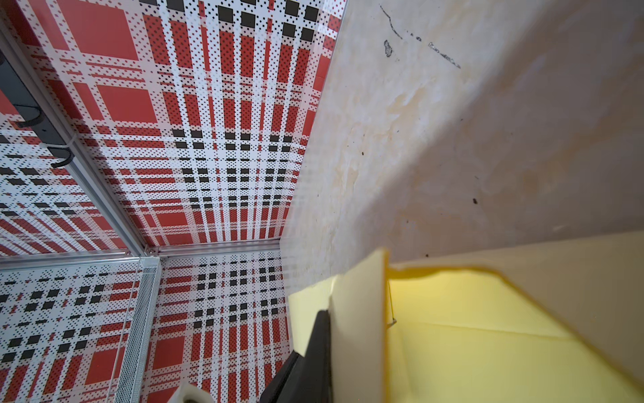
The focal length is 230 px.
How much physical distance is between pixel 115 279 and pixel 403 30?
96.8 cm

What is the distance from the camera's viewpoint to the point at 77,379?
0.57m

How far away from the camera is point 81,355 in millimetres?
596

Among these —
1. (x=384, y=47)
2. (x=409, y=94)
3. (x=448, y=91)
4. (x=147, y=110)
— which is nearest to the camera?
(x=448, y=91)

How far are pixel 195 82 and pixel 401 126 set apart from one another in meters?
0.40

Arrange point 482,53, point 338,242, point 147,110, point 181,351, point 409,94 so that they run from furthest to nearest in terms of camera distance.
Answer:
point 181,351 → point 147,110 → point 338,242 → point 409,94 → point 482,53

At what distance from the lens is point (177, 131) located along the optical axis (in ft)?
1.58

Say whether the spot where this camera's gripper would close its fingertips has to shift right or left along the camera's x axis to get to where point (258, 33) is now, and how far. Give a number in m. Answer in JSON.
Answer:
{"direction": "left", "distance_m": 0.116}

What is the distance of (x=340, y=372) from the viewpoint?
0.212 ft

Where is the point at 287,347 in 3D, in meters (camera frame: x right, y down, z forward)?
(-0.129, 0.466, 0.743)

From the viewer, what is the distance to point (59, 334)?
1.989 ft

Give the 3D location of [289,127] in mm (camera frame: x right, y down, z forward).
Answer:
(-89, -159, 551)

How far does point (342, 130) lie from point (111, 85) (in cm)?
40.6

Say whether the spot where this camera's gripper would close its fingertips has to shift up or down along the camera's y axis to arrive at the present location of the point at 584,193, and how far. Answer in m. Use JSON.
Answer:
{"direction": "up", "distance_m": 0.052}

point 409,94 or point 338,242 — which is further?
point 338,242

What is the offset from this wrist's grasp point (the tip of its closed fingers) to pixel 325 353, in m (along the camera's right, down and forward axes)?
(0.001, -0.005, -0.024)

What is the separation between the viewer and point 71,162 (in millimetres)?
431

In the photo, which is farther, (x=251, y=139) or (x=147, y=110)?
(x=251, y=139)

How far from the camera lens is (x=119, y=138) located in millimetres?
457

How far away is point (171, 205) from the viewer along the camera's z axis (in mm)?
639

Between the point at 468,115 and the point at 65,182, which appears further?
the point at 65,182

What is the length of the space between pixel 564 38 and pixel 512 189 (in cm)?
7.0

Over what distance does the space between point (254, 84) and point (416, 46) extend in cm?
35.0

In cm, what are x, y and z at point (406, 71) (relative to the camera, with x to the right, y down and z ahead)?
(7.3, -10.8, 20.8)

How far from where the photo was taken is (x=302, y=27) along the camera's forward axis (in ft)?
1.30

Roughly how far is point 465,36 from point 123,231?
82.7 cm

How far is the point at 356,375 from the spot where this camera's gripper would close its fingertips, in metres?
0.04
